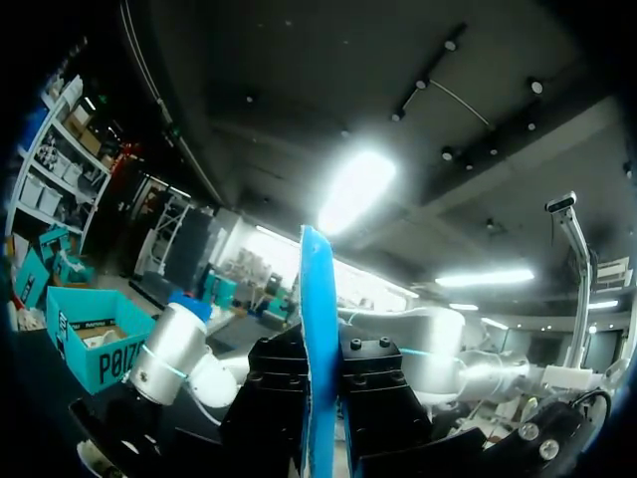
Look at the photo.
Q1. the camera and the spot at pixel column 433, row 187 less than 22 ft apart? Return a boolean.
A1. True

Q2. Give me the depth of the spot at pixel column 276, row 219. I need it in feet.
A2. 21

Q3. Which has the lower depth value, the spot at pixel column 315, row 126 or the spot at pixel column 301, row 216?
A3. spot at pixel column 315, row 126

Q4. Is the spot at pixel column 455, row 303 at a shallower depth than the spot at pixel column 252, row 153? Return a boolean.
A4. False

